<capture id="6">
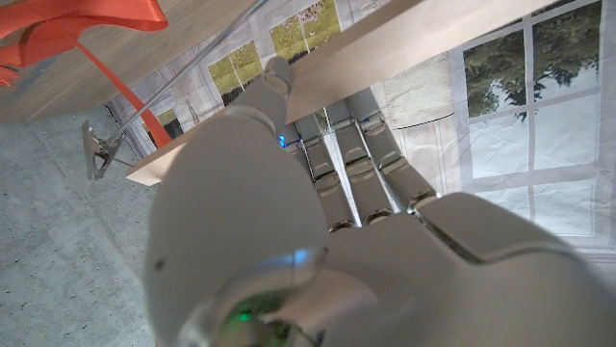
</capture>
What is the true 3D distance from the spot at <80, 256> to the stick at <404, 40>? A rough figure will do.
39 in

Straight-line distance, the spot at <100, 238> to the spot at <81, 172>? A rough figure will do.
8 in

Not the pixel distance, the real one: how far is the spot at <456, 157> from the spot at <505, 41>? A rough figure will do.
7 in

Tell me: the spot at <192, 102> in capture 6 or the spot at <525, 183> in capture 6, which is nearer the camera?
the spot at <525, 183> in capture 6

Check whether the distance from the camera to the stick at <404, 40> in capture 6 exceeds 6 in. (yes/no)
no

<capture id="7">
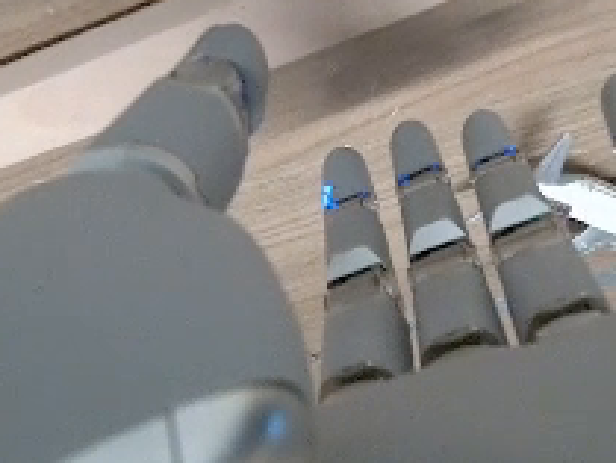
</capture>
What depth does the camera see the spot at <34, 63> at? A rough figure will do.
8 in

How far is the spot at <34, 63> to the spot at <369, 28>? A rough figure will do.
4 in

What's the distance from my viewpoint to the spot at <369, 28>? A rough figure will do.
8 in

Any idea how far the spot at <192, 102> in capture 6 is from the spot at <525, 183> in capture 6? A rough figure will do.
32 in

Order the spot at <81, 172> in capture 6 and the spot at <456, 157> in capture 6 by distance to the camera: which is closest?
the spot at <456, 157> in capture 6

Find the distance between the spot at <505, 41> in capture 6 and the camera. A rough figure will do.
14 in

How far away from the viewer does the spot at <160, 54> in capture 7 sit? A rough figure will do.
8 in

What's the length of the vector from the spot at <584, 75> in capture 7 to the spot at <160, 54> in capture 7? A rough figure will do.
6 in

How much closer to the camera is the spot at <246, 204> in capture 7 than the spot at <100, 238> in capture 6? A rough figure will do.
17 in

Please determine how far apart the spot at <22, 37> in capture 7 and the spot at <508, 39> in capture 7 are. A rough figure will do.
6 in

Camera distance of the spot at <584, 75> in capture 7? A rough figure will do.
9 in

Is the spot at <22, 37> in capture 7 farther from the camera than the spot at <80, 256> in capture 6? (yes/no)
no

